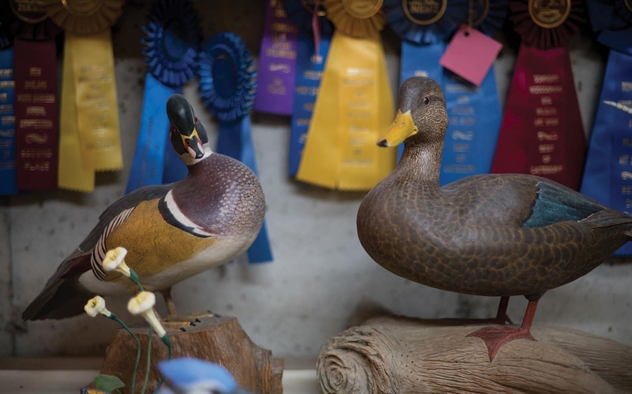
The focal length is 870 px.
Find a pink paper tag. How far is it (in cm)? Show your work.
Location: (470, 54)
Opposite edges: (445, 67), (497, 41)
Size in pixels = sqrt((497 - 445)**2 + (67 - 41)**2) = 58 px
Real size ~ 8.7 cm
Distance = focal length * real size / size in pixels = 870 * 8.7 / 58 = 130.5 cm
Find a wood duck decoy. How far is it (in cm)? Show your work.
Location: (164, 227)
Opposite edges: (24, 318), (244, 165)
Size in pixels = sqrt((244 - 24)**2 + (318 - 165)**2) = 268 px
Real size ~ 34.3 cm
Distance = focal length * real size / size in pixels = 870 * 34.3 / 268 = 111.3 cm
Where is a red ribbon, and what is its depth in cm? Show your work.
Location: (36, 115)
Opposite edges: (35, 41), (37, 189)
Size in pixels = sqrt((37 - 35)**2 + (189 - 41)**2) = 148 px
Real size ~ 21.9 cm
Distance = focal length * real size / size in pixels = 870 * 21.9 / 148 = 128.7 cm
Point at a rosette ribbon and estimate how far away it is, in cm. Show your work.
Location: (232, 108)
Opposite edges: (218, 34), (260, 261)
Size in pixels = sqrt((260 - 218)**2 + (261 - 34)**2) = 231 px
Real size ~ 34.2 cm
Distance = focal length * real size / size in pixels = 870 * 34.2 / 231 = 128.8 cm
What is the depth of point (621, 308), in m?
1.374
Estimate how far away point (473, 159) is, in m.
1.317
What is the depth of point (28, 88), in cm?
129.1
